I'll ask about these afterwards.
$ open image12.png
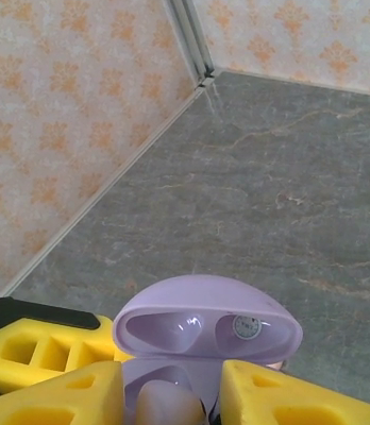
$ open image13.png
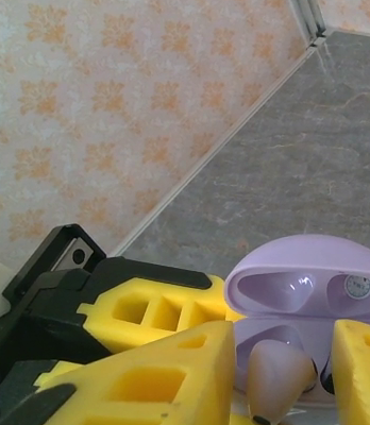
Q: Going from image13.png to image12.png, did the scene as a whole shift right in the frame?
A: no
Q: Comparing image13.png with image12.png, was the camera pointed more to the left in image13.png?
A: yes
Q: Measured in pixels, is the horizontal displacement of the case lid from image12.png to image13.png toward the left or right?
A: right
